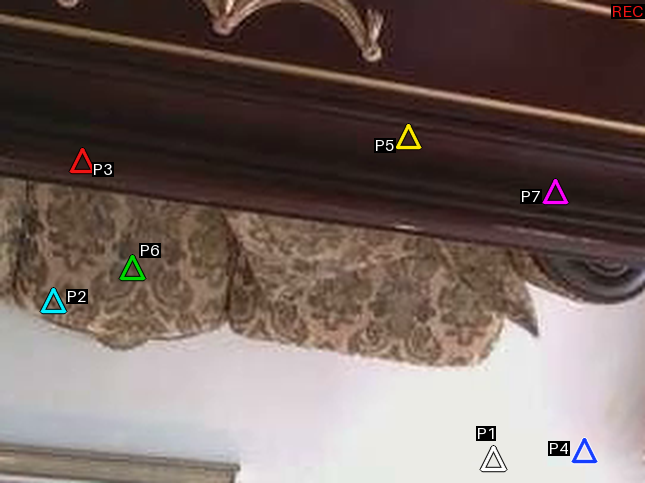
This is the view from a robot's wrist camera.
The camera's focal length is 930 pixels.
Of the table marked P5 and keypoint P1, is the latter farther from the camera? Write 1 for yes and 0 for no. 1
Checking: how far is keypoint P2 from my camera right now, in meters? 2.50
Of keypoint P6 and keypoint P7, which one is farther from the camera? keypoint P6
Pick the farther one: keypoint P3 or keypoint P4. keypoint P4
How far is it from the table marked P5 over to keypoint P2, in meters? 1.96
